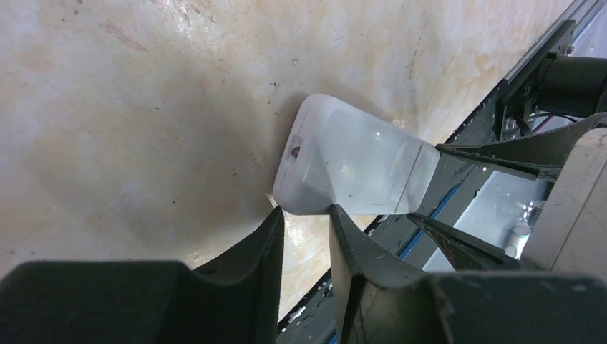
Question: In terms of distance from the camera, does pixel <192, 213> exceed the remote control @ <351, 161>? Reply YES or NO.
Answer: NO

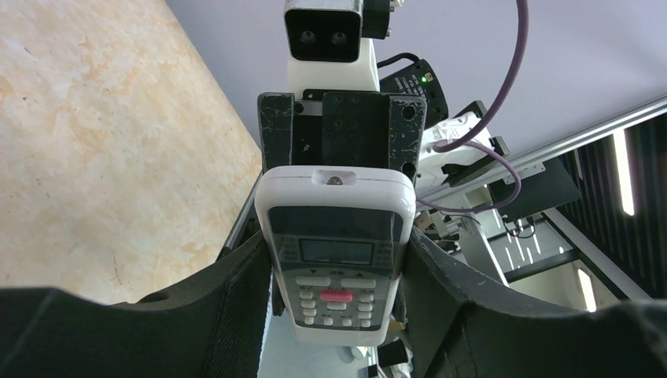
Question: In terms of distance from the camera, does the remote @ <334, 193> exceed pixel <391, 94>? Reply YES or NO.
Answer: NO

